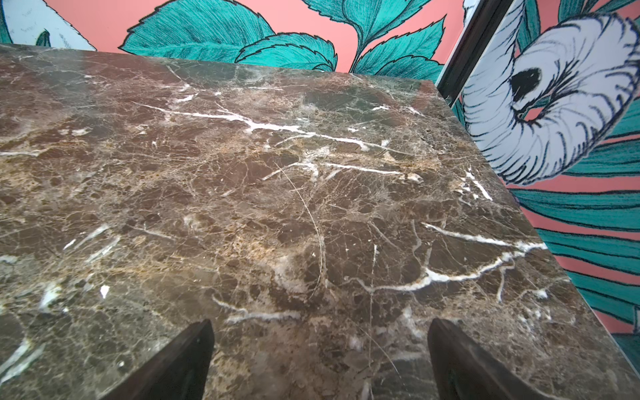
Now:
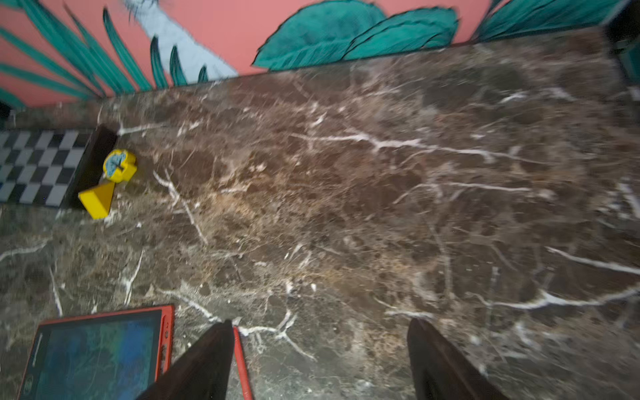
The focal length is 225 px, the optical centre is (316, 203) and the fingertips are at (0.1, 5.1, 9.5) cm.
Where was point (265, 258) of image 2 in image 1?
[21, 249]
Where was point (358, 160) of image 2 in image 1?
[226, 136]
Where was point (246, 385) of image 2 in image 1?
out of view
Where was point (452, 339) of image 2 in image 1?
[325, 347]
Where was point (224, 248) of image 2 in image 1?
out of view
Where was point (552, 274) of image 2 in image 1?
[430, 249]
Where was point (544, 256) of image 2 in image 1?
[421, 232]
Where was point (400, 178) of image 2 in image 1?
[274, 156]
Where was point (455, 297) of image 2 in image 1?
[330, 284]
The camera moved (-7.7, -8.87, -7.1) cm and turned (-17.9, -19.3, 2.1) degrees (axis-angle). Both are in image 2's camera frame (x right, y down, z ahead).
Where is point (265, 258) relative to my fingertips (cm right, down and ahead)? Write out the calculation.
Match in image 1: (21, 249)
Lens distortion: small
Without the rotation = (21, 249) rotated by (17.9, 19.3, -2.1) degrees = (170, 181)
Parallax in x = 170 - 265 = -95 px
Pixels from centre = 170 - 316 = -146 px
Depth = (focal length * move right - pixels from centre * move ahead) / parallax = (225 * (-7.7) - (-146) * (-7.1)) / (-95) = (-1732.5 - 1036.6) / (-95) = -2769.1 / (-95) = 29.1 cm
Right of the camera ~ -6.7 cm
Down from the camera ~ 6.6 cm
Offset = (right, down, depth) - fingertips = (-6.7, 6.6, 29.1) - (0.1, 5.1, 9.5) = (-6.8, 1.5, 19.6) cm
Between the fingers? no
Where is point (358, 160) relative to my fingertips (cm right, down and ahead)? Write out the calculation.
Match in image 1: (226, 136)
Lens distortion: small
Without the rotation = (226, 136) rotated by (17.9, 19.3, -2.1) degrees = (296, 60)
Parallax in y = 60 - 160 = -100 px
Pixels from centre = 60 - 203 = -143 px
Depth = (focal length * move down - pixels from centre * move ahead) / parallax = (225 * (-8.87) - (-143) * (-7.1)) / (-100) = (-1995.75 - 1015.3) / (-100) = -3011.05 / (-100) = 30.1 cm
Right of the camera ~ 5.5 cm
Down from the camera ~ -5.4 cm
Offset = (right, down, depth) - fingertips = (5.5, -5.4, 30.1) - (0.1, 5.1, 9.5) = (5.4, -10.5, 20.6) cm
Between the fingers? no
